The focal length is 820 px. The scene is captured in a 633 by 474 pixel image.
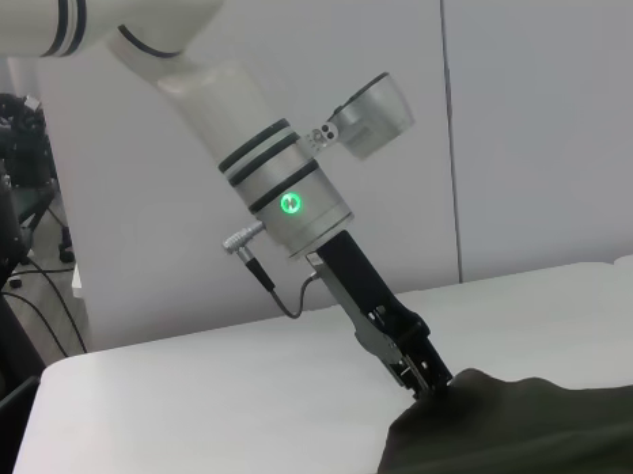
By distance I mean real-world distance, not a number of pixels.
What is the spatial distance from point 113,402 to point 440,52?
1.503 feet

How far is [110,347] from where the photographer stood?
86.2 centimetres

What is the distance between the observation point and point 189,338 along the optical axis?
2.700ft

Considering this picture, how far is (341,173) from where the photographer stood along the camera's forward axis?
0.849m

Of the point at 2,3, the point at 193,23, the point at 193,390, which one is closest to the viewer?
the point at 2,3

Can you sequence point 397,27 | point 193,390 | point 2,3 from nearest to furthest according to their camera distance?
point 2,3, point 193,390, point 397,27

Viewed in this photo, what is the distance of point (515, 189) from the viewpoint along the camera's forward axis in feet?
2.902

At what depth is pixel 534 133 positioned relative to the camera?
0.870m

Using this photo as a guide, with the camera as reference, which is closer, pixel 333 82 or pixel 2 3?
pixel 2 3

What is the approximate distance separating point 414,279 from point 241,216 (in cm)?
20.3

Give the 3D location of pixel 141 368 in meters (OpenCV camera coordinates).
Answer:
(-0.161, 0.122, 0.768)

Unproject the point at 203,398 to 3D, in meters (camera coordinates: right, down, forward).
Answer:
(-0.094, 0.134, 0.686)

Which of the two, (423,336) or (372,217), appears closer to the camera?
(423,336)

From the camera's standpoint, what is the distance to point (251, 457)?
584 millimetres

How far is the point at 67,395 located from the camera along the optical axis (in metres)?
0.730

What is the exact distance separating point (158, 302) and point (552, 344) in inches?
15.68

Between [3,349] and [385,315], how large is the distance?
4.590ft

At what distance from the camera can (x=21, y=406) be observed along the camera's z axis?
73.3cm

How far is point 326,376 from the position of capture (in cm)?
69.6

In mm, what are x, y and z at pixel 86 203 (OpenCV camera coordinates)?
(-226, -33, 820)

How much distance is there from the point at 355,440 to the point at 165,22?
0.317 m

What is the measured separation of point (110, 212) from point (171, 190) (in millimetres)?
64
